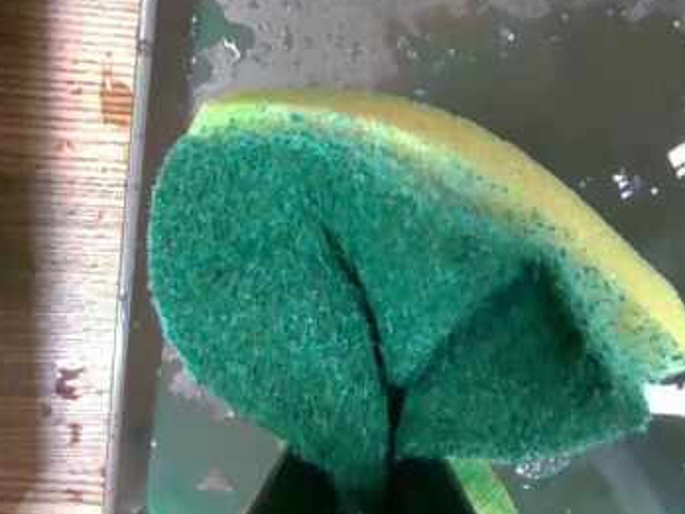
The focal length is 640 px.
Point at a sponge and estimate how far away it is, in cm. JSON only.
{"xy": [412, 306], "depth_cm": 7.8}
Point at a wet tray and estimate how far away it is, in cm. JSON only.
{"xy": [678, 18], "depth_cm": 19.5}
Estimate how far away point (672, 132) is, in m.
0.209
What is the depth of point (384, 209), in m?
0.076
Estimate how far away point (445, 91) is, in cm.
19.6
